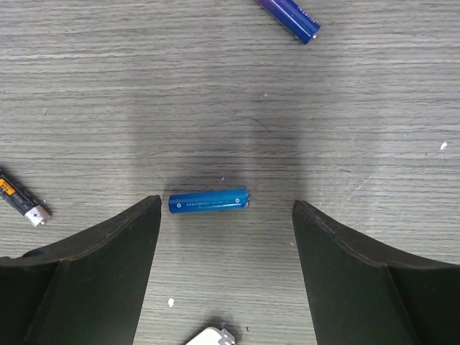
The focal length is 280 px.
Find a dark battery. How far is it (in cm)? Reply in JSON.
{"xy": [13, 193], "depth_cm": 15.5}
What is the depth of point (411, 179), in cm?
14.3
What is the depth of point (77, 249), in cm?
8.1
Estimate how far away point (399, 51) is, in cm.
13.2
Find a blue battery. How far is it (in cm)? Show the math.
Position in the image: (232, 199)
Endpoints: (169, 205), (249, 198)
Apparent span = sqrt((249 - 169)^2 + (205 - 198)^2) = 80 px
Actual span ≈ 4.3 cm
Distance = focal length * actual span / apparent span = 280 * 4.3 / 80 = 15.1 cm
